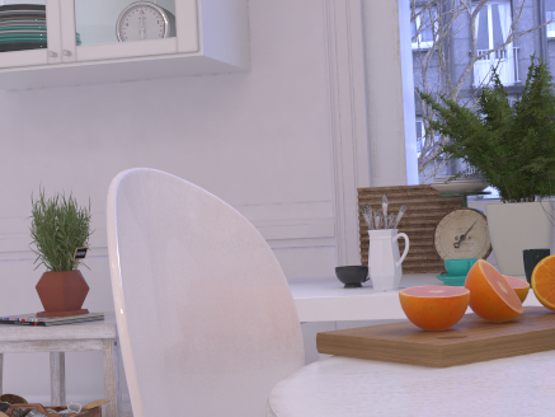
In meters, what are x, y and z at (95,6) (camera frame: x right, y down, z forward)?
(-0.50, -0.56, 3.16)

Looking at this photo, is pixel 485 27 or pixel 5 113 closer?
pixel 5 113

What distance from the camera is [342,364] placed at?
1.20 m

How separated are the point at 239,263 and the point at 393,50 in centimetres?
220

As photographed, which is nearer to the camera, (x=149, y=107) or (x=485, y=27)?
(x=149, y=107)

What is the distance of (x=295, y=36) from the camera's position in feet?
11.2

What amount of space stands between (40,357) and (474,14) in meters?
2.46

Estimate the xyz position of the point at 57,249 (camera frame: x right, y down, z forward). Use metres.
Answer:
(-0.58, 0.11, 3.08)

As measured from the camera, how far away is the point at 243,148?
345cm

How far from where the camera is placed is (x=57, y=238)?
3.07 meters

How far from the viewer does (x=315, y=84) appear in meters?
3.38

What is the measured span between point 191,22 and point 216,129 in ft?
1.58

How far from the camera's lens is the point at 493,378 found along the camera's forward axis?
103cm

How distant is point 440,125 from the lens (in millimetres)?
2710

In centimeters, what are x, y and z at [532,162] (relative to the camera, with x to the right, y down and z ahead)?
(59, -11, 258)

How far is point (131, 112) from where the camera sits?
356 centimetres

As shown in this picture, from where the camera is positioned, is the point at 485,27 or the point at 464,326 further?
the point at 485,27

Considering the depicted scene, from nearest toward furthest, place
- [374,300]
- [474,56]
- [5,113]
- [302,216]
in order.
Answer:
[374,300]
[302,216]
[5,113]
[474,56]

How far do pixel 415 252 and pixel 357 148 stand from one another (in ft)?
1.61

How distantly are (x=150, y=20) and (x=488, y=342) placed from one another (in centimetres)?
214

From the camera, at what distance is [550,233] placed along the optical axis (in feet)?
8.54

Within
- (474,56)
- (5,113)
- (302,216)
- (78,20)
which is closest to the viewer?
(78,20)

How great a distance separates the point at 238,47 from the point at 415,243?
0.84 meters
